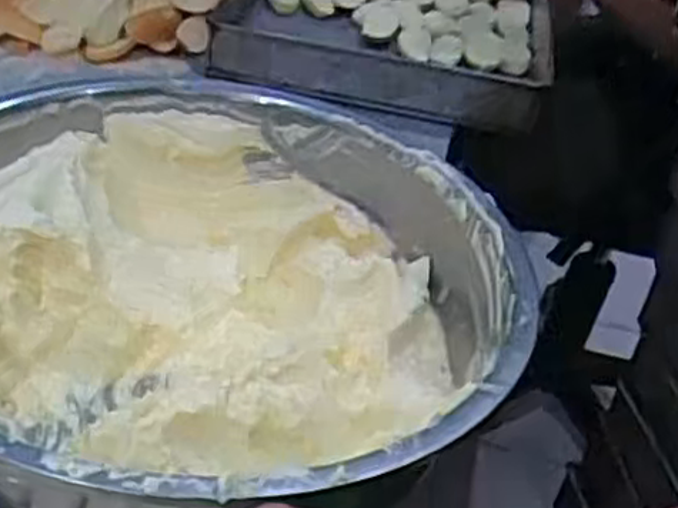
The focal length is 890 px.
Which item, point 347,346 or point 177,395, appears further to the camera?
point 347,346

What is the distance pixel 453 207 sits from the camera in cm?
57.8

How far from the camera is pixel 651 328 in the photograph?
81.9 cm

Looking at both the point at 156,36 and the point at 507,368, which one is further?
the point at 156,36

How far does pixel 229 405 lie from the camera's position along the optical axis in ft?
1.606

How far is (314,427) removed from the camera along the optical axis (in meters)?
0.513

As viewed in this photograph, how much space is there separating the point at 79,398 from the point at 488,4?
34.17 inches

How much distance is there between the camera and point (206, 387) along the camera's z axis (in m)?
0.490

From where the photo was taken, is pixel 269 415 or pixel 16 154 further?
pixel 16 154

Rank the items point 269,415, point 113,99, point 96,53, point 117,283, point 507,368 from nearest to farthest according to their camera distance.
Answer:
point 507,368 → point 269,415 → point 117,283 → point 113,99 → point 96,53

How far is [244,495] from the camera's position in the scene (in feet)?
1.149

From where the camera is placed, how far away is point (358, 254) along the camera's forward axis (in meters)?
0.625

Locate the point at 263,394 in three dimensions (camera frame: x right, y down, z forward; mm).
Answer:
(-43, 79, 504)

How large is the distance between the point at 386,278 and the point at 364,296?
0.062 ft

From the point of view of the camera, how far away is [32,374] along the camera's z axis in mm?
546

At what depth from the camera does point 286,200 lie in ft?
2.177

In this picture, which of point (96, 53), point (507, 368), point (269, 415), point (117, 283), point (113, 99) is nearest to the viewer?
point (507, 368)

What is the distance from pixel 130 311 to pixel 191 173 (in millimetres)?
129

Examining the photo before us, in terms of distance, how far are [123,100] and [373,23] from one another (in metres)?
0.564

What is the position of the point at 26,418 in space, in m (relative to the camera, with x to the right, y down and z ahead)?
(-0.192, 0.102, 0.531)

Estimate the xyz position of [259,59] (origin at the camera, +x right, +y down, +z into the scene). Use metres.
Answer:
(-0.084, -0.205, 0.938)

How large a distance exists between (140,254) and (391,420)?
209 mm

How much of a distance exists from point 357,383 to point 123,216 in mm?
222
